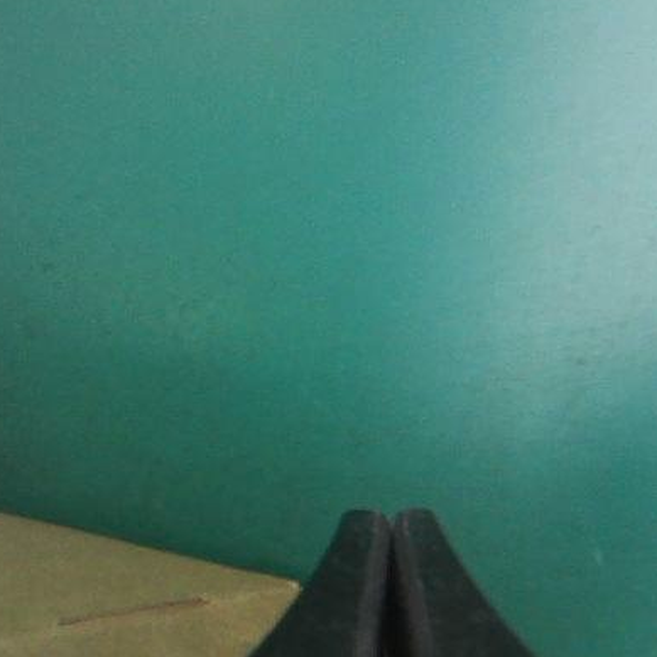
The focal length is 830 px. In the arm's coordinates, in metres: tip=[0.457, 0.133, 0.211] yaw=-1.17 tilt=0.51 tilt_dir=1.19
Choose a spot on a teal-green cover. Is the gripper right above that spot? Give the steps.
Teal-green cover: pixel (218, 267)
Going straight down, the gripper lands at: (548, 457)
Error right in the image: about -0.115 m
Error up in the image: about 0.059 m
Image right, in the arm's axes = (cos(yaw), sin(yaw)) = (cos(-1.17), sin(-1.17)) = (0.390, -0.921)
Image up, in the arm's axes = (-sin(yaw), cos(yaw)) = (0.921, 0.390)
Move = error right * image right + error up * image up = -0.115 * (0.390, -0.921) + 0.059 * (0.921, 0.390) = (0.009, 0.129) m
Target = tip + move = (0.457, 0.133) + (0.009, 0.129) = (0.466, 0.262) m
Length of the move = sqrt(0.009^2 + 0.129^2) = 0.129 m
Lined up (within 0.02 m)? 0.129 >= 0.02, so no
